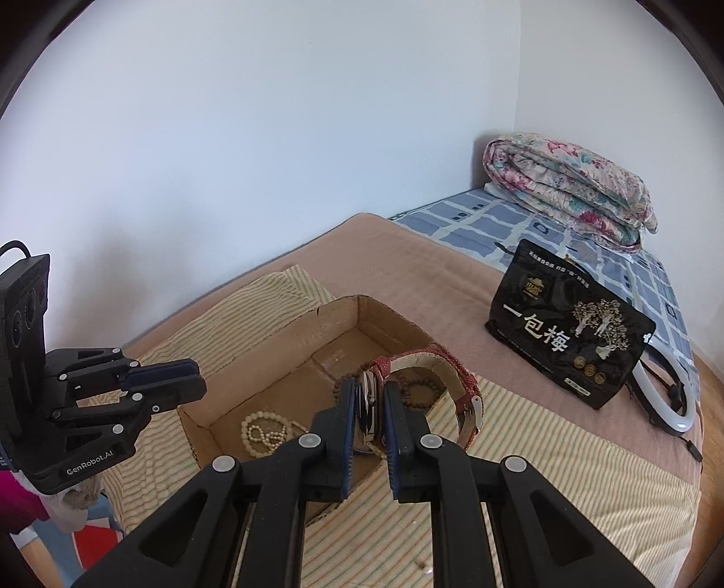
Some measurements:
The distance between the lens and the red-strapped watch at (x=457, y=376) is thirteen centimetres.
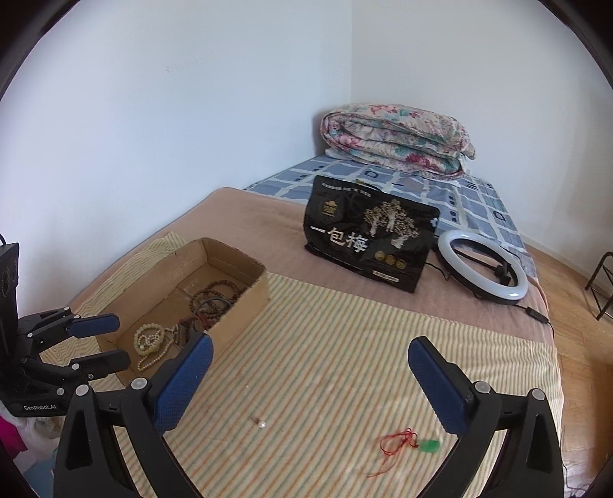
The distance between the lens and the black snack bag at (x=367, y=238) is forty centimetres.
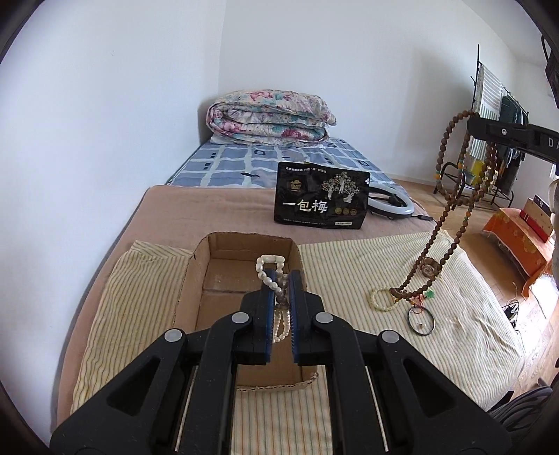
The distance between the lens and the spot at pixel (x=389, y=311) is thirty-four centimetres.
